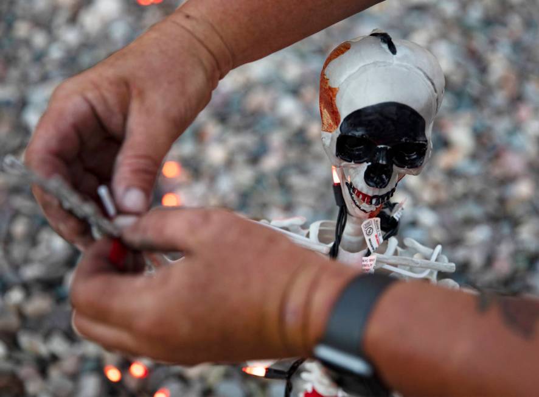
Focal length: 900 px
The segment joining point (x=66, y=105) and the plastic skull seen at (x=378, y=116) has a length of 0.18 m.
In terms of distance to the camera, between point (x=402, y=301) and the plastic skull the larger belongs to the plastic skull.
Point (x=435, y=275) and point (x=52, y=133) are 0.27 m apart.
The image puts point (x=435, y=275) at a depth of 0.60 m.
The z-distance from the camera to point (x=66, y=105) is 0.50 m.
